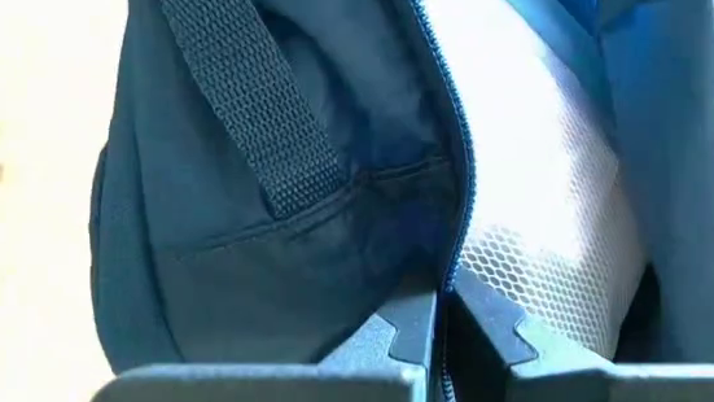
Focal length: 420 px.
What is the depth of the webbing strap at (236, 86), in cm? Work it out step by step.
True size ≈ 1.9 cm
Edge pixels: (208, 103), (285, 59)
Apparent size = √((285 − 208)² + (103 − 59)²) = 89 px
Depth = focal length × true size / apparent size = 420 × 1.9 / 89 = 9.0 cm
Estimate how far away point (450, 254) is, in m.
0.09
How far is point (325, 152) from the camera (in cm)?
9.4
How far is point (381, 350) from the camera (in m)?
0.06
